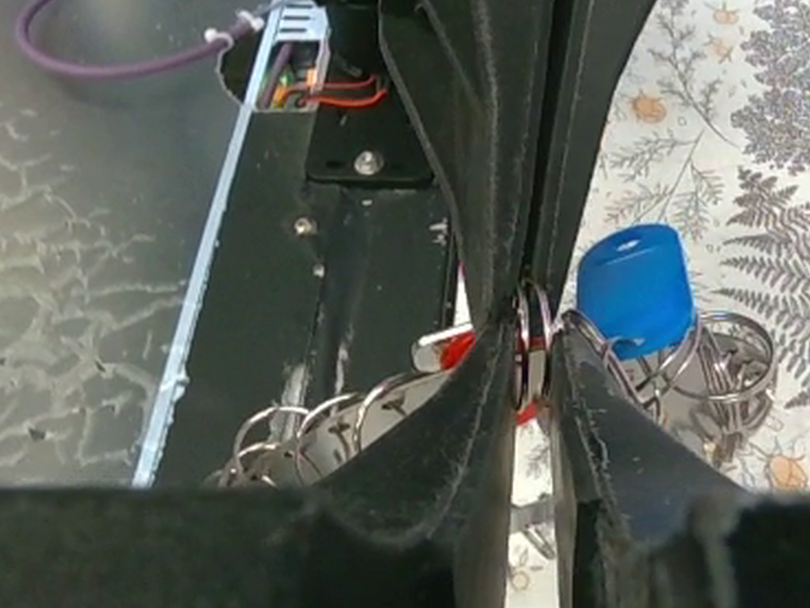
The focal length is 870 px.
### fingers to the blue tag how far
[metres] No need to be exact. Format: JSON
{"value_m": 0.02}

